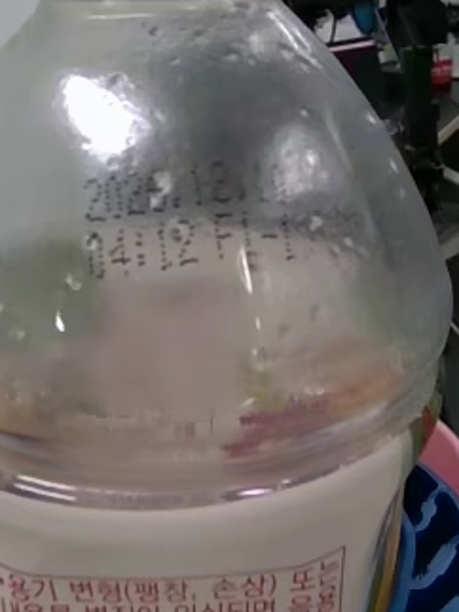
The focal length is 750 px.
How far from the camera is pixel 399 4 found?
823mm

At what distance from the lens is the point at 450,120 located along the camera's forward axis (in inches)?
75.49

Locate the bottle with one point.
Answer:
(164,324)

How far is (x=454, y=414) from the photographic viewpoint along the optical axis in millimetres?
2047

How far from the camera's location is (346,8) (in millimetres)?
851

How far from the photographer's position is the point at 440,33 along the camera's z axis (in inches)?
33.20

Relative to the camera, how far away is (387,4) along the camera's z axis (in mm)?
837
